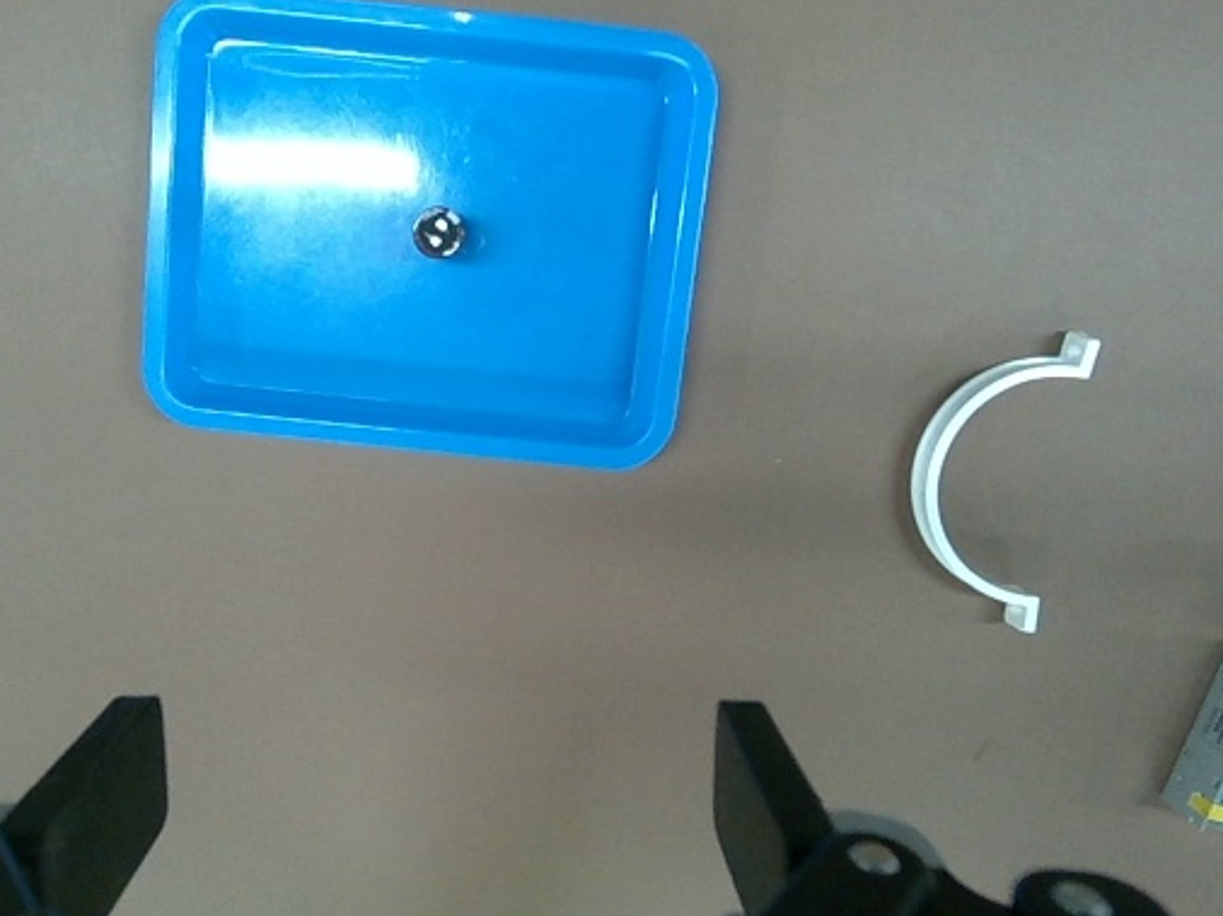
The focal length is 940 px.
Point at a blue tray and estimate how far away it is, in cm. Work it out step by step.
Location: (424, 218)
Opposite edges: (152, 201), (698, 255)
Size in pixels = sqrt((698 - 152)**2 + (255 - 201)**2) = 549 px
Physical size ~ 33.4 cm
Distance = focal length * physical size / size in pixels = 940 * 33.4 / 549 = 57.2 cm
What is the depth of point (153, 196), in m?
0.569
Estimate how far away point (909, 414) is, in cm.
61.5
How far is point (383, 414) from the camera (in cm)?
60.2
